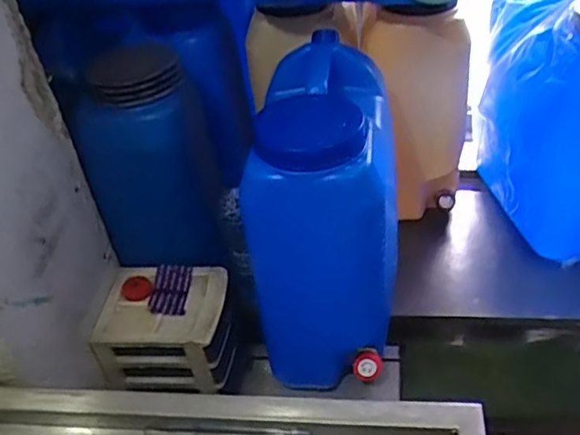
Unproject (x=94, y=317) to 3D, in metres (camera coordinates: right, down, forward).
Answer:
(-0.269, 0.137, 0.860)

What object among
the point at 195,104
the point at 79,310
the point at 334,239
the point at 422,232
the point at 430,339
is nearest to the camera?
the point at 334,239

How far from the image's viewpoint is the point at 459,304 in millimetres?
1063

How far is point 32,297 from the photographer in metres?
0.728

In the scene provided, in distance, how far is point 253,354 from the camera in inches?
38.37

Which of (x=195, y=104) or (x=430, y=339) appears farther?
(x=430, y=339)

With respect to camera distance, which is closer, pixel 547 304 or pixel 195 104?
pixel 195 104

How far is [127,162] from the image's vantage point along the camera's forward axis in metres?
0.850

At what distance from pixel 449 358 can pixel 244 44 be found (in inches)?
25.19

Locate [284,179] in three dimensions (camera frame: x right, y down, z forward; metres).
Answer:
(-0.006, -0.042, 0.672)

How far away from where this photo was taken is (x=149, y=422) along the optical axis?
637mm

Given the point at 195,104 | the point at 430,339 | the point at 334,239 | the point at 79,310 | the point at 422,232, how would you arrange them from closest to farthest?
the point at 334,239, the point at 79,310, the point at 195,104, the point at 430,339, the point at 422,232

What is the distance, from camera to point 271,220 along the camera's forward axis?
0.742 metres

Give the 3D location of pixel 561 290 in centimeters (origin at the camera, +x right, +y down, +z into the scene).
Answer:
(47.7, 12.9, 105.0)

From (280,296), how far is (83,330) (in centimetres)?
26.5

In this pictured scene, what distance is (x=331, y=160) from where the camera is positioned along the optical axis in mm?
653

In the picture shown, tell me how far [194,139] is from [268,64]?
0.795 feet

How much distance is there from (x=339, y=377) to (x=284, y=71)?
1.496 feet

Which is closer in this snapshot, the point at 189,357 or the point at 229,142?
the point at 189,357

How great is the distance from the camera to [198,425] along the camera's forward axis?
0.630 meters

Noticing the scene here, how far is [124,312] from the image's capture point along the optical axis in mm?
883

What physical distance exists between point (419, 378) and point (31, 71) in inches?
26.75

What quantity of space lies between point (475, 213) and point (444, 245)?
132 millimetres
